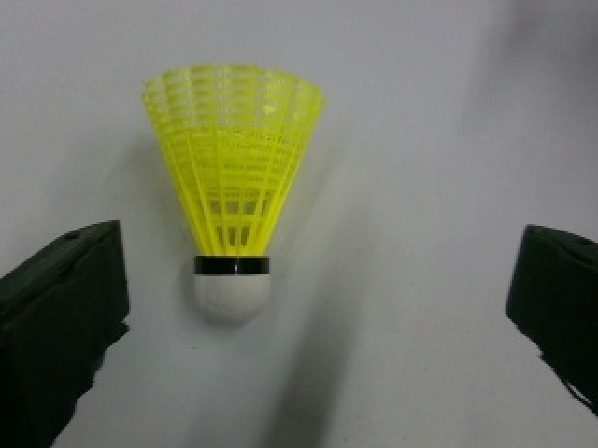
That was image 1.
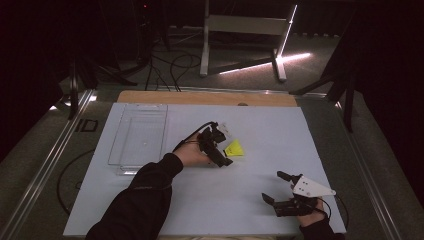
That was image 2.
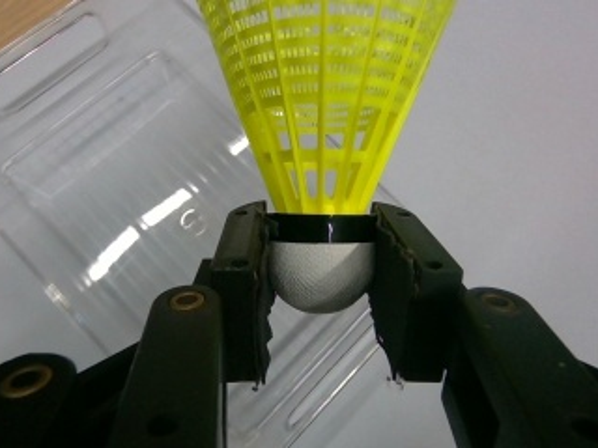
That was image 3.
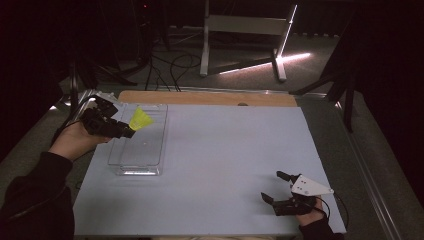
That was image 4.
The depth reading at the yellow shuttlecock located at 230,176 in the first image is 126mm.
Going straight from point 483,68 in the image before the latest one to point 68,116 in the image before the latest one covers 326mm.
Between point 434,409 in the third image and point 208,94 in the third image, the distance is 273mm.
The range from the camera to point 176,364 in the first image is 142mm.
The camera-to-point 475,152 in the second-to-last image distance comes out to 319mm.
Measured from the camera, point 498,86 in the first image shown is 202mm away.
